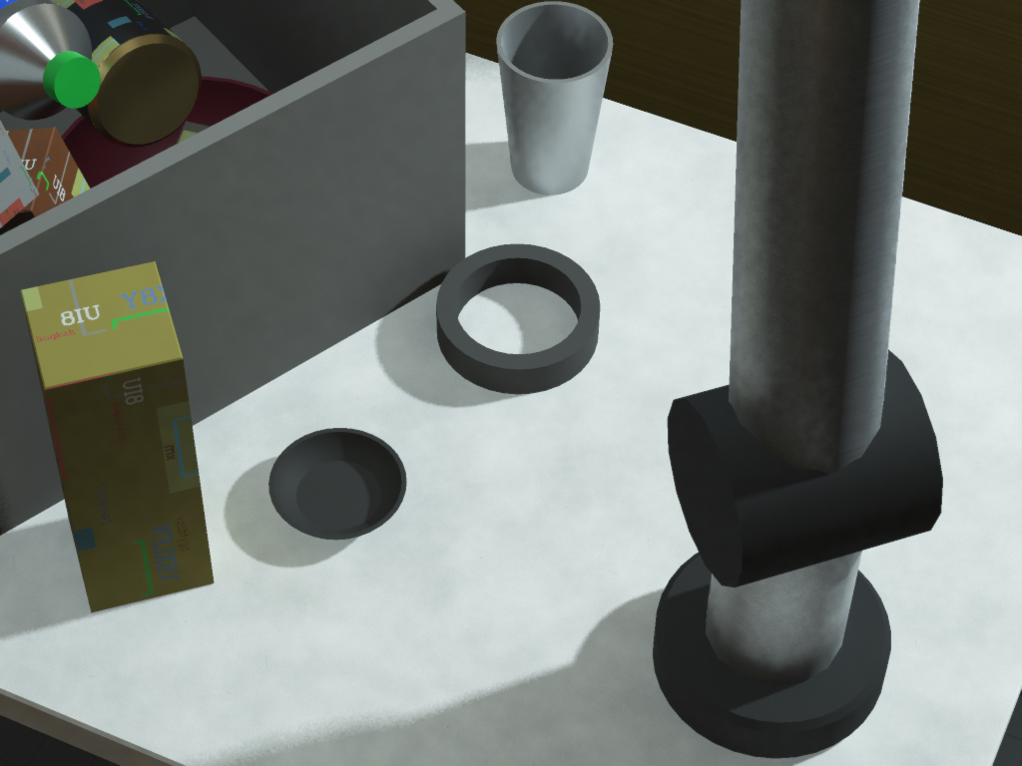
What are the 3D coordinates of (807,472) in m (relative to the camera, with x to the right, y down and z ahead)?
(0.142, 0.043, 1.221)

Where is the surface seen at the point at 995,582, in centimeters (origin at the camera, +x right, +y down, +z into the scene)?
(27.6, 11.4, 145.0)

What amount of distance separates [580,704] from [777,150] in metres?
0.41

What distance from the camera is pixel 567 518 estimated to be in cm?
147.3

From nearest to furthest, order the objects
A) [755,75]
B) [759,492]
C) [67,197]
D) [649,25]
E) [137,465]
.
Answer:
[755,75], [759,492], [137,465], [67,197], [649,25]

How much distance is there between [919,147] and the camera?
200.5cm

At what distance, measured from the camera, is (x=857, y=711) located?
1.37 m

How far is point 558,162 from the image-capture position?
1.60 m

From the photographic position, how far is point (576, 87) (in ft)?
5.06

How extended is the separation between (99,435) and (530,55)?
0.44 m

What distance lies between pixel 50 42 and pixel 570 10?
32.8 cm

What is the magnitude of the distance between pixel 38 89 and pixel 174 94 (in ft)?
0.33

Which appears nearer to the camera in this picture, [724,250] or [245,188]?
[245,188]

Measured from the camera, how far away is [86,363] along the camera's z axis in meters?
1.28

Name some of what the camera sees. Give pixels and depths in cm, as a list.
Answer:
- box [121,433]: 131.3 cm
- bowl [337,483]: 148.1 cm

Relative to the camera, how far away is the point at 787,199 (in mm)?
1112

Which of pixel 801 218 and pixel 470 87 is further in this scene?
pixel 470 87

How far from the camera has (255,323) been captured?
1483 millimetres
